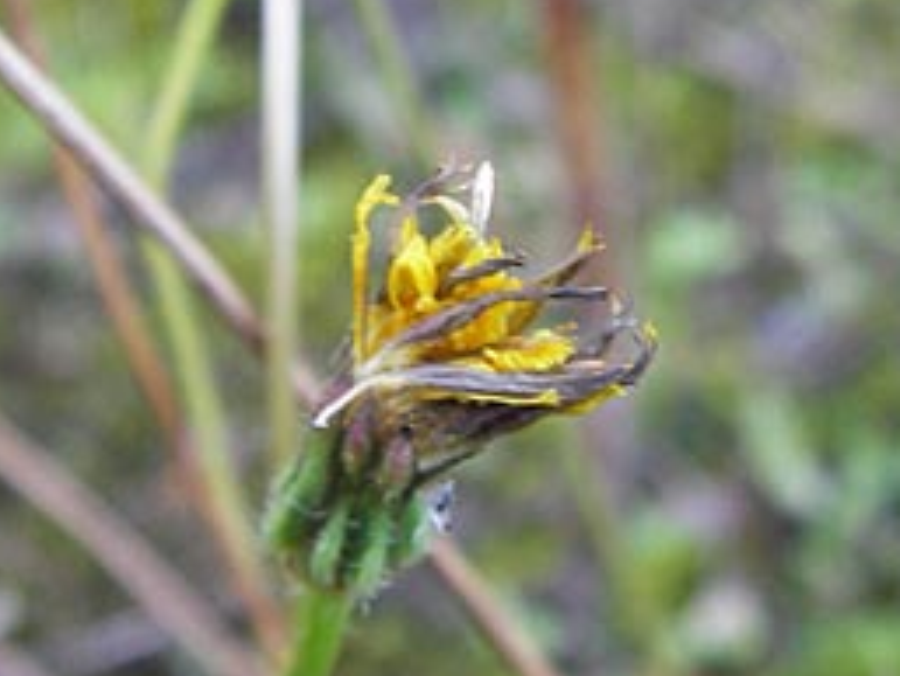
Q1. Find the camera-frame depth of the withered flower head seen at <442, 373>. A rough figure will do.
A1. 0.09 meters

